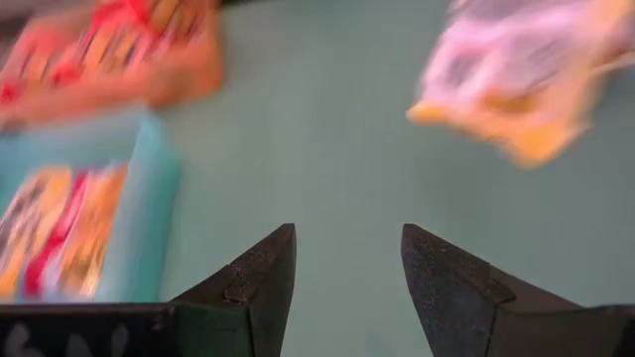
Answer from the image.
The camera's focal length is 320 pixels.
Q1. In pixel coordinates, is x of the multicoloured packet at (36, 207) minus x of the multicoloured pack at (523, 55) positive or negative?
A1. Negative

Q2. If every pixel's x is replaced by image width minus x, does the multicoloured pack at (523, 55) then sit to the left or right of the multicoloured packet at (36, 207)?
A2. Left

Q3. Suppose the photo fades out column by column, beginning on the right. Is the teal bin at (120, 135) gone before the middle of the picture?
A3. No

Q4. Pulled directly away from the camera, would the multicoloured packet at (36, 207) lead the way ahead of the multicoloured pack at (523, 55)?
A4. Yes

